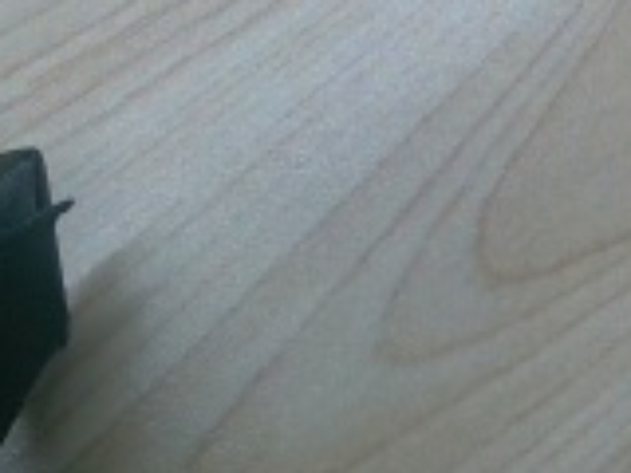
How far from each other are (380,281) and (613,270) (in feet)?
0.09

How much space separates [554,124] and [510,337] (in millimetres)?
28

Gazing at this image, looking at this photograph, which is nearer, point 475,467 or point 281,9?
point 475,467

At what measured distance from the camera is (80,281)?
0.328 ft

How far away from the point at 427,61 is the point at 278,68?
0.02 m

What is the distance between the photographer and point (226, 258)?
100mm

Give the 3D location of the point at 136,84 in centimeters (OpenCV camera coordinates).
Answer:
(-2.2, -1.9, 10.9)

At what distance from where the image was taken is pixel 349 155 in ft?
0.34

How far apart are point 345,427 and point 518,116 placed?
0.143ft

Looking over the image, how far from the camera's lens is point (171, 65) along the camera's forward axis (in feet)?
0.36

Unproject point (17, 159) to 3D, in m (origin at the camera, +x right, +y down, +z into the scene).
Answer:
(-0.029, -0.008, 0.084)

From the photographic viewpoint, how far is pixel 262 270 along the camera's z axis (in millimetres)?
99

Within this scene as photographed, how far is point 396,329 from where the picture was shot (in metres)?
0.10

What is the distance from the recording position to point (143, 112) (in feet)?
0.35

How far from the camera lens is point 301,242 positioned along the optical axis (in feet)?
0.33

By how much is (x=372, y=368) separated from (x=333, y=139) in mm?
29

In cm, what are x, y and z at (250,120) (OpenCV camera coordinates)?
(-0.8, -1.5, 10.6)

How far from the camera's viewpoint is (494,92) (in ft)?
0.35

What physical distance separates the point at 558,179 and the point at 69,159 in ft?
0.20
